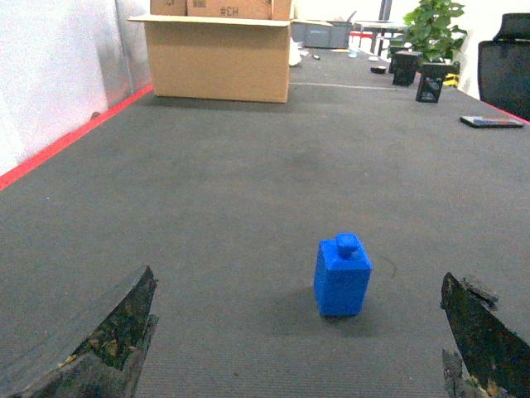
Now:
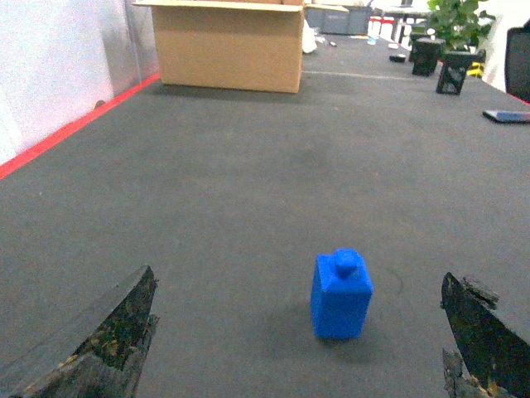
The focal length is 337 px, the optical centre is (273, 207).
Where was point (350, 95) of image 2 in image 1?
[336, 104]
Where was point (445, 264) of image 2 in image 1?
[434, 251]
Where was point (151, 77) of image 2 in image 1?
[144, 89]
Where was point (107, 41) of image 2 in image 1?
[101, 56]
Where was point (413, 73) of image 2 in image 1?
[394, 83]
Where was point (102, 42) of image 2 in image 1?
[97, 56]
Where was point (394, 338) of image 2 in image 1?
[391, 314]
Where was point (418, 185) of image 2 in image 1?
[405, 183]
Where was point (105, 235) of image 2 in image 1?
[115, 234]
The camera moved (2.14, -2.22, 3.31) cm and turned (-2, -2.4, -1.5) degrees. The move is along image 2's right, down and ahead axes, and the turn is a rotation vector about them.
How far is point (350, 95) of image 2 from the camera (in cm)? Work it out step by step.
In image 1: (336, 104)
Lens distortion: small
Corrected for the turn = (336, 104) rotated by (2, 2.4, 1.5) degrees = (354, 92)
Shift in x = 354 − 350 = 4 px, too small to triangulate
Estimated depth ≈ 110.1 cm
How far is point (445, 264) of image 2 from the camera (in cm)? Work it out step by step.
In image 1: (434, 251)
Lens distortion: small
Corrected for the turn = (434, 251) rotated by (2, 2.4, 1.5) degrees = (450, 244)
Shift in y = 244 − 264 = -20 px
Pixels from centre = 244 − 207 = 37 px
Depth = (focal length × move down − pixels from centre × move ahead) / shift = (337 × (-2.22) − 37 × 3.31) / (-20) = (-748.14 − 122.47) / (-20) = -870.61 / (-20) = 43.5 cm
